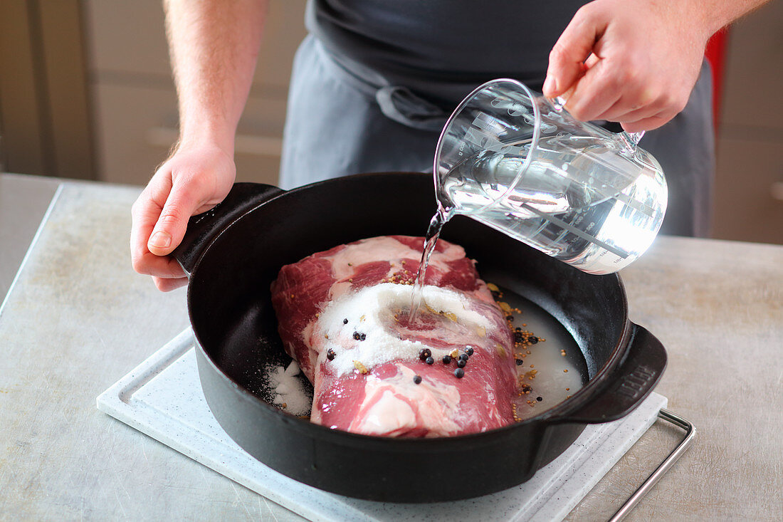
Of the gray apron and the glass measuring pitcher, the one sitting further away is the gray apron.
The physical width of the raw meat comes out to 182 mm.
